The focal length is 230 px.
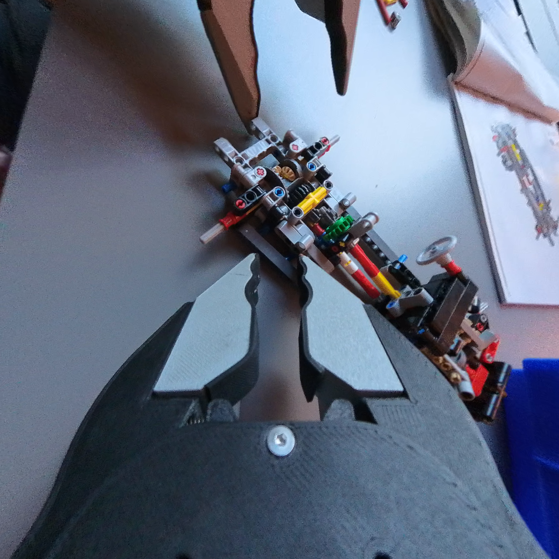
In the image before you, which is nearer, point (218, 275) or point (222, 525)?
point (222, 525)

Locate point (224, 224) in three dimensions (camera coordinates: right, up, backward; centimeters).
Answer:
(-3.2, 3.2, -13.5)

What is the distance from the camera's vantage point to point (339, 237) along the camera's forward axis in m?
0.147

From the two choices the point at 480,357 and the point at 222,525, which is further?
the point at 480,357

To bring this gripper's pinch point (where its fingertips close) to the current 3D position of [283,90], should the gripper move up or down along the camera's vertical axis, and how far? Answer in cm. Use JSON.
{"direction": "up", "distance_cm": 14.4}

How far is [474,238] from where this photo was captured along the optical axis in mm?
228

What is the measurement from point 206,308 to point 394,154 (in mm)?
228

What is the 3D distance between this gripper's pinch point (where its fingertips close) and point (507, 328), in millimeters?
224

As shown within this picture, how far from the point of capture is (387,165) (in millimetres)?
214

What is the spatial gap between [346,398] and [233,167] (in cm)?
13.2

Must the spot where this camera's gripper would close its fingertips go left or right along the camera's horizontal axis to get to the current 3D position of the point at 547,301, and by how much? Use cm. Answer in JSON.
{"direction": "right", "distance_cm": 26.8}

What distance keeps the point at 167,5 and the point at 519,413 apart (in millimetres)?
402

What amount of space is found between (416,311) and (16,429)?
202 mm

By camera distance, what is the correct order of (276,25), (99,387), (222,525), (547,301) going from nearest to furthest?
(222,525) < (99,387) < (276,25) < (547,301)

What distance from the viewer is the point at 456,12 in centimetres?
27.1

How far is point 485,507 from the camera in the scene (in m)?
0.044

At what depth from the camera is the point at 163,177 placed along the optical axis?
148 mm

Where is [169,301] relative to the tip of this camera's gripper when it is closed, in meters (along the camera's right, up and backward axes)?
(-0.062, -0.027, 0.020)

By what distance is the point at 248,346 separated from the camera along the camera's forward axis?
0.249ft

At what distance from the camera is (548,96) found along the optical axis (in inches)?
12.11

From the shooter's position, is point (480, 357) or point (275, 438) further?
point (480, 357)

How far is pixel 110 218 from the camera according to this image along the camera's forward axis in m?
0.133

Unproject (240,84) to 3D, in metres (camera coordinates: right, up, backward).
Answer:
(-0.024, 0.118, -0.142)

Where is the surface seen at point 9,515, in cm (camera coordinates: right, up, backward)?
(-11.0, -9.6, -9.5)

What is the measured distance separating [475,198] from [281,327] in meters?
0.250

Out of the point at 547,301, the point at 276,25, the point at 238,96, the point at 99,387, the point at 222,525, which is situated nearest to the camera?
the point at 222,525

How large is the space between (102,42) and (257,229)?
0.162m
